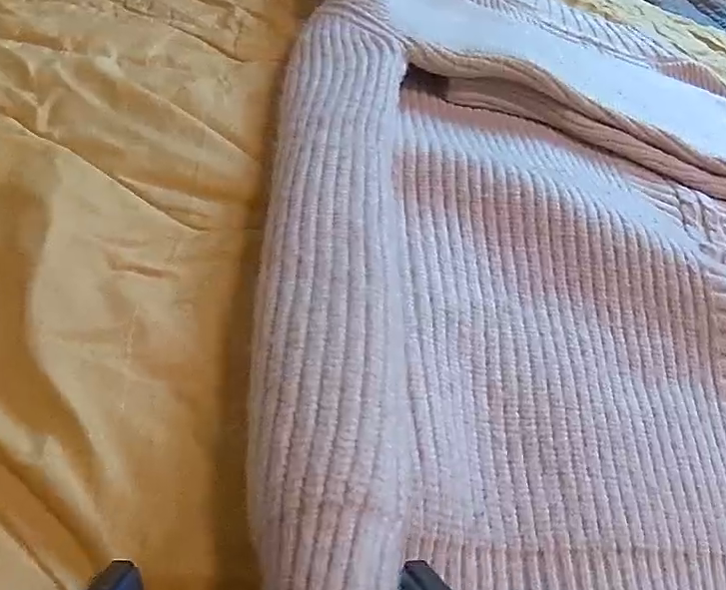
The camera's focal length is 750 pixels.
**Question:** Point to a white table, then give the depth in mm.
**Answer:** This image doesn't seem to have a white table in it.

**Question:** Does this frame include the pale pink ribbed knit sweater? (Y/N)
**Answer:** Y

